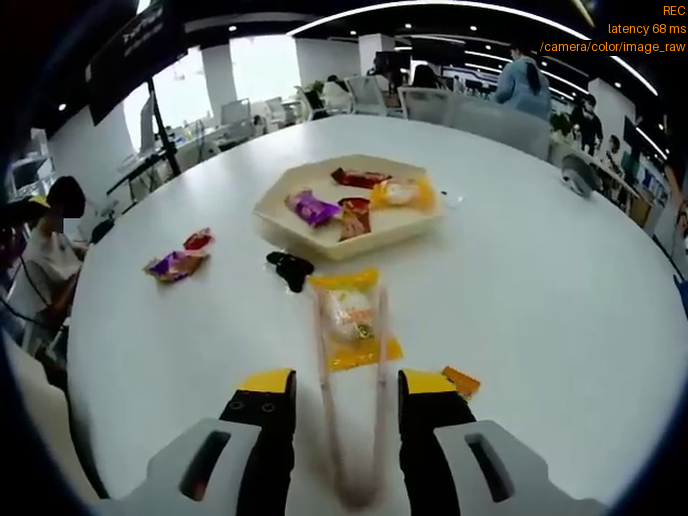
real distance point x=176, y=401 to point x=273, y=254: 15.9 centimeters.
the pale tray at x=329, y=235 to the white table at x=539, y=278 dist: 22.1 centimeters.
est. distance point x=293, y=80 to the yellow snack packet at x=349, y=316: 602.5 centimeters.
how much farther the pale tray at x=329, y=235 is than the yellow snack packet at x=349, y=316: 8.0 centimeters.
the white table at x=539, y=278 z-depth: 16.9 centimeters.
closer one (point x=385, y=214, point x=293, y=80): Point x=385, y=214.
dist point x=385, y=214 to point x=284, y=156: 34.3 centimeters.
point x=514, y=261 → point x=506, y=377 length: 12.6 centimeters.
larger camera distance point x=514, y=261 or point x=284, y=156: Point x=284, y=156.
